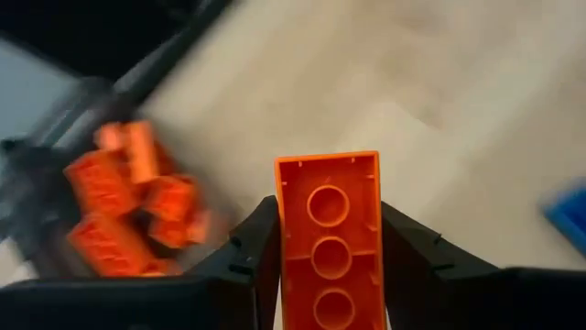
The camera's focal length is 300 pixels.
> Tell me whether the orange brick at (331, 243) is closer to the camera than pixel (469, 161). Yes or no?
Yes.
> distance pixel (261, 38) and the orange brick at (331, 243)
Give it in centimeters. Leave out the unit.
28.6
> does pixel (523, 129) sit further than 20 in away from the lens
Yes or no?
No.
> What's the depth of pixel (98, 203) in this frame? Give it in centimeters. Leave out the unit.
26.5
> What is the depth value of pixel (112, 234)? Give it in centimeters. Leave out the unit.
24.8
